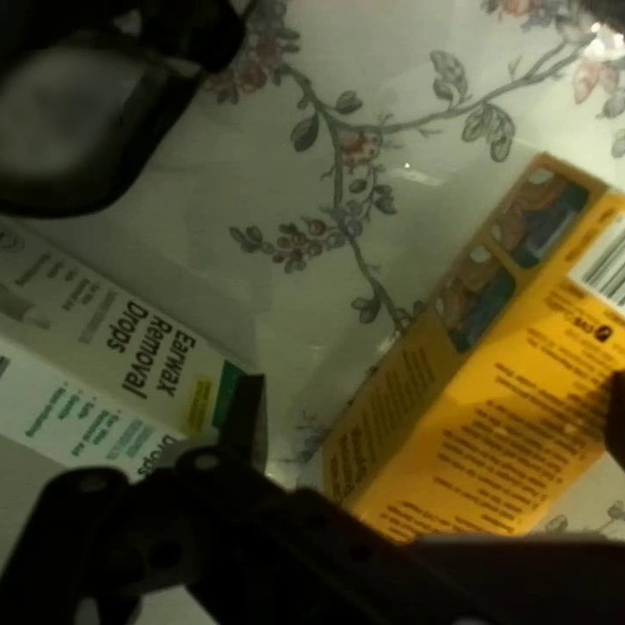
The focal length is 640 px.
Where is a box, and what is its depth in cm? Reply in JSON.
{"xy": [581, 296], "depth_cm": 15.0}
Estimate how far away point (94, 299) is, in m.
0.173
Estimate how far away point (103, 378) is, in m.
0.152
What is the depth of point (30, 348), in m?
0.145
